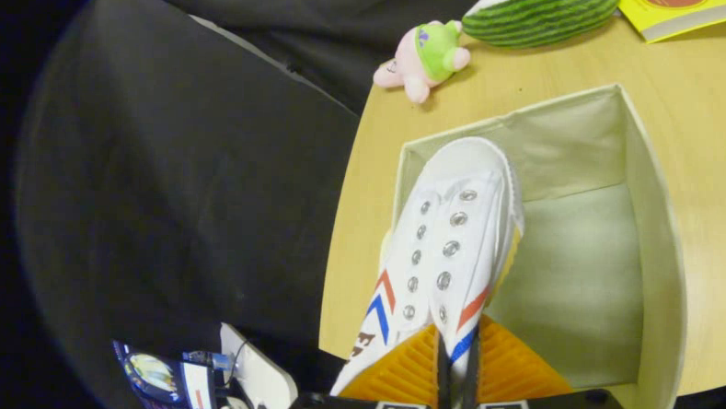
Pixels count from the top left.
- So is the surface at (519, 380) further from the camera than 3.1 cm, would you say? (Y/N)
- Y.
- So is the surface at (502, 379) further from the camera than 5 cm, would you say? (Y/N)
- Y.
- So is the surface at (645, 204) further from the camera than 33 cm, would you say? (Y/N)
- N.
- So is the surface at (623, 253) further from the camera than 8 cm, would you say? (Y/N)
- Y.
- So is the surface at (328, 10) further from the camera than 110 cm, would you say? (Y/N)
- N.
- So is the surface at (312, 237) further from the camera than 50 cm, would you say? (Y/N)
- Y.
